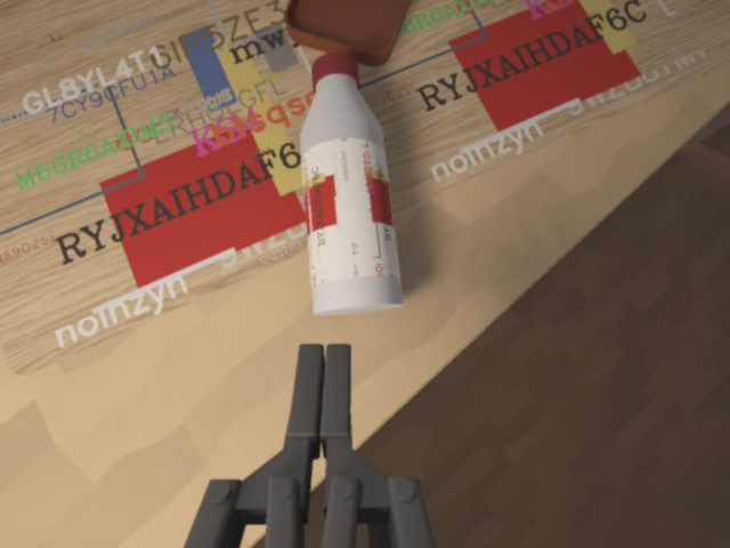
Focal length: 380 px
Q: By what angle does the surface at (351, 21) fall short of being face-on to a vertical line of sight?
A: Approx. 0°.
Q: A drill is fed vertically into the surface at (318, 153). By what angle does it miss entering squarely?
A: Approx. 33°.
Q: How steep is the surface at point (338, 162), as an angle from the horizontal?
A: Approx. 7°.
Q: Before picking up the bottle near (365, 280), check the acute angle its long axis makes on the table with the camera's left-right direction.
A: Approx. 84°.
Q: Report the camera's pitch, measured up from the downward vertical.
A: Approx. 10°.
